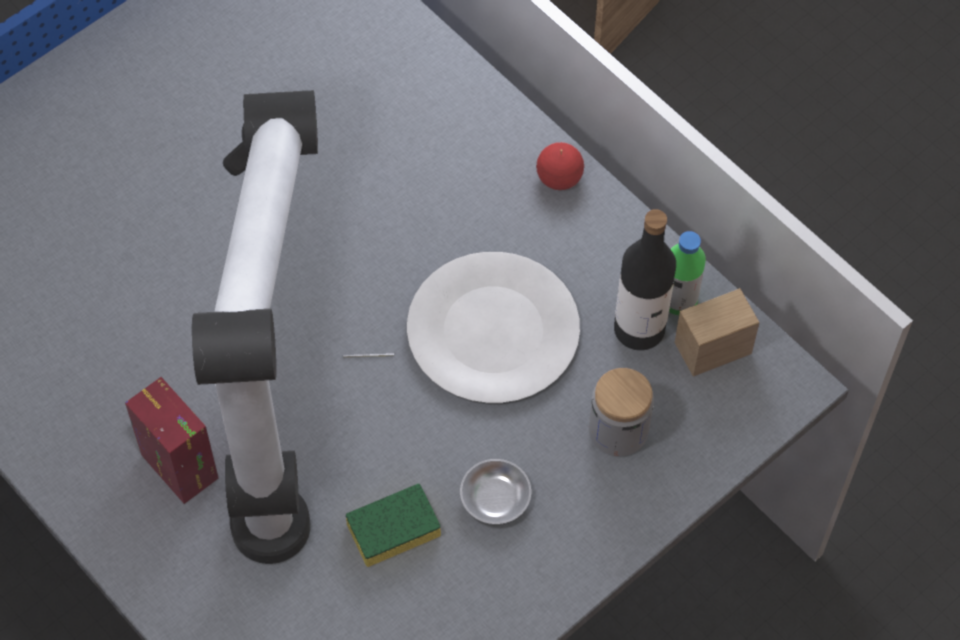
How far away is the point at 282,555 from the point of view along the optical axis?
2838 millimetres

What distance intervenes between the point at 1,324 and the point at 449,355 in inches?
25.98

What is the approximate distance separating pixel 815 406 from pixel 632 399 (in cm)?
30.3

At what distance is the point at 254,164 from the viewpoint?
8.564ft

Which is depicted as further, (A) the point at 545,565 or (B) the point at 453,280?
(B) the point at 453,280

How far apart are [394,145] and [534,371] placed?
452 millimetres

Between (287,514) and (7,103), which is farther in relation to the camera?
(7,103)

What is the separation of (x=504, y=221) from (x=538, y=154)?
13.3 centimetres

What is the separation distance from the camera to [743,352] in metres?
3.01

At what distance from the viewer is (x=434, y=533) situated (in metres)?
2.86

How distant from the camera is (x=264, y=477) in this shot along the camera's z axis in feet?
8.76

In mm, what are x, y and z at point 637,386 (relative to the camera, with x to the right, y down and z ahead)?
(218, 92, 2862)

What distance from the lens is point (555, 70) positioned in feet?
10.79

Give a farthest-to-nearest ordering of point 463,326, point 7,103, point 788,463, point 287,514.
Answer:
1. point 788,463
2. point 7,103
3. point 463,326
4. point 287,514

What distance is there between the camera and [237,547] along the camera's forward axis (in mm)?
2861

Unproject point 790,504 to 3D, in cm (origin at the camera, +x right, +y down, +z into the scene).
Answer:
(53.9, 32.0, 359.9)

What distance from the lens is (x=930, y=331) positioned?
12.783ft
